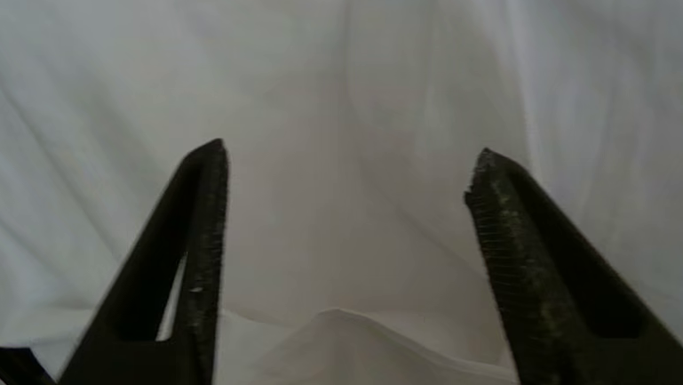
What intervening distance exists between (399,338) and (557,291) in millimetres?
95

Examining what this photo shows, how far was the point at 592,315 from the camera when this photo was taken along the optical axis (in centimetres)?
10.0

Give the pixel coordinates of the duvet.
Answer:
[364, 2]

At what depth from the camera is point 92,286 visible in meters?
0.215

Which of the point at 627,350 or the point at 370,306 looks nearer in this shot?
the point at 627,350

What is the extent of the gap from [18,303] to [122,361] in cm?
16.7

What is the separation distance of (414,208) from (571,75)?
0.202 feet

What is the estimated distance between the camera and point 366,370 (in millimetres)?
197

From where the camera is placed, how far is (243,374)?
19.7cm

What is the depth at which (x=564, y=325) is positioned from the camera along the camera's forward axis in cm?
9.3

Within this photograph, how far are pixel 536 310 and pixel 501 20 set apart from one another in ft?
0.279

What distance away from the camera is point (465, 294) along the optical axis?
0.187 m

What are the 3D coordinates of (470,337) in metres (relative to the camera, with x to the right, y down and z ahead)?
(0.042, 0.047, 0.189)

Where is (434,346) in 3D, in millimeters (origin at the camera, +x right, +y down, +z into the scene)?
(30, 49, 186)

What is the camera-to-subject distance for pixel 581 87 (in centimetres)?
14.4

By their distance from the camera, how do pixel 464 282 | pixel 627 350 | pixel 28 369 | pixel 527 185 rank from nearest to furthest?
pixel 627 350 → pixel 527 185 → pixel 464 282 → pixel 28 369

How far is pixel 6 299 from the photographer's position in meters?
0.217

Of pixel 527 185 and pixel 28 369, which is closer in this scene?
pixel 527 185
